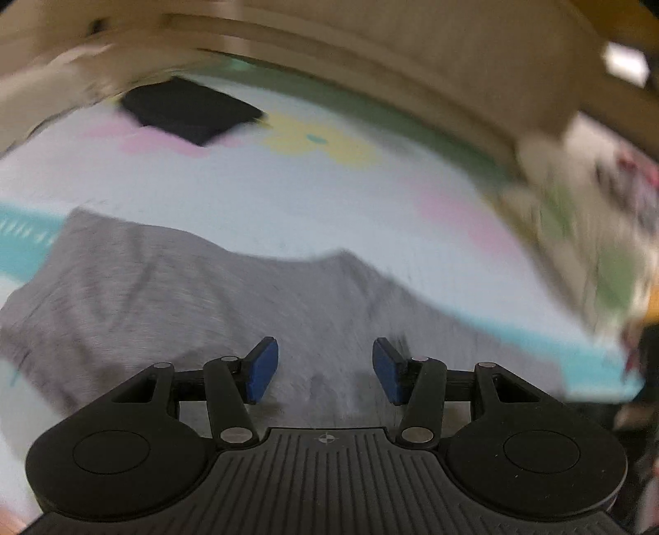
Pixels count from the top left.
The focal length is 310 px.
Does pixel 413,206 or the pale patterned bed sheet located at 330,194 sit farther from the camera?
Pixel 413,206
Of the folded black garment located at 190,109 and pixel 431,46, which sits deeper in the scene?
Pixel 431,46
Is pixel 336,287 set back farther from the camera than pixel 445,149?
No
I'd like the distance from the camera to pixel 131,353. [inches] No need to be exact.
7 inches
